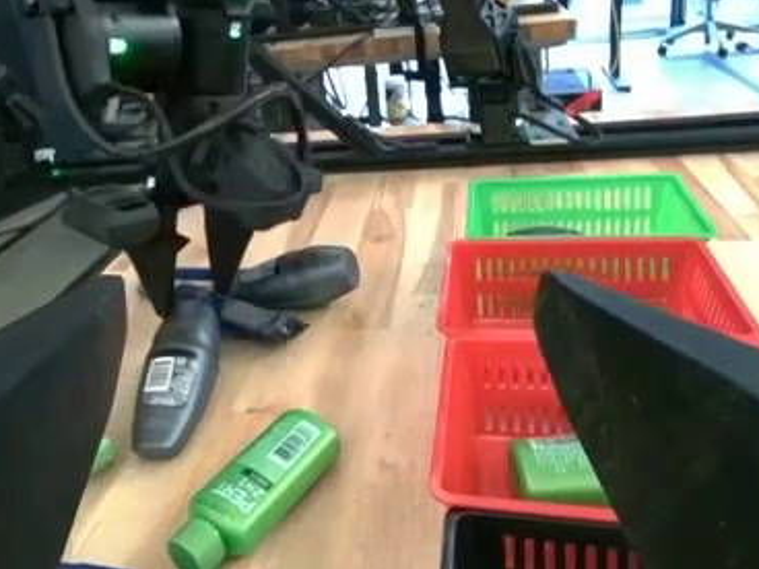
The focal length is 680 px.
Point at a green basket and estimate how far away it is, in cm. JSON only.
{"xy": [590, 203], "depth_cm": 52.5}
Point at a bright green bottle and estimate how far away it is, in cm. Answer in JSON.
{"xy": [267, 479], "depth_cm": 31.8}
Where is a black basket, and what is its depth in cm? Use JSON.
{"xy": [489, 541], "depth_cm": 24.3}
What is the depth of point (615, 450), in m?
0.094
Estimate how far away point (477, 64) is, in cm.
69.5
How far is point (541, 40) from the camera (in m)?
1.690
